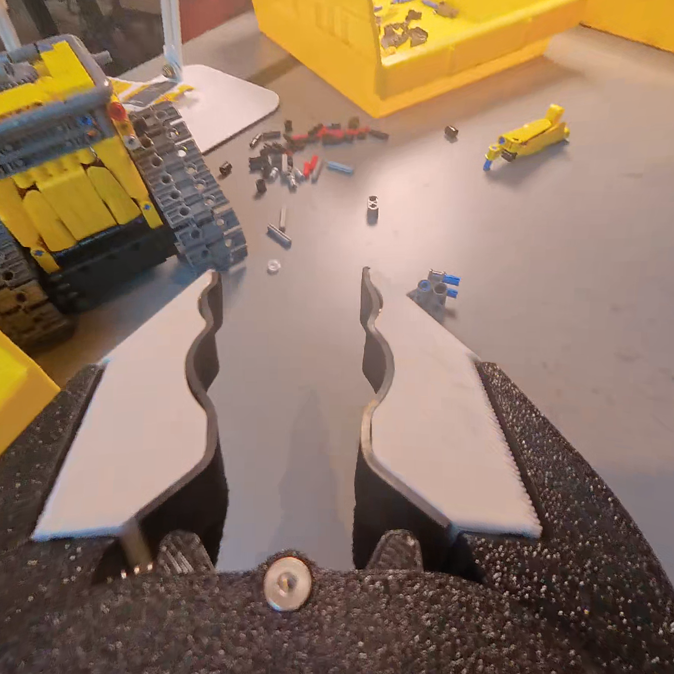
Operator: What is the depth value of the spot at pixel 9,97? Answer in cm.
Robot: The spot at pixel 9,97 sits about 17.9 cm away.
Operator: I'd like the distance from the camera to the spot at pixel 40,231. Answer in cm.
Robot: Approximately 21.1 cm.
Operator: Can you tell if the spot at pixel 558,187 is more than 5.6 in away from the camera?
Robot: Yep
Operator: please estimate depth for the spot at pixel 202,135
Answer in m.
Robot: That's 0.358 m.
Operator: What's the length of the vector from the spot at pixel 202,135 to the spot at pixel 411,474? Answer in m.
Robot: It comes to 0.376 m.
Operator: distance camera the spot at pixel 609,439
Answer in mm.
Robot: Roughly 200 mm from the viewpoint.
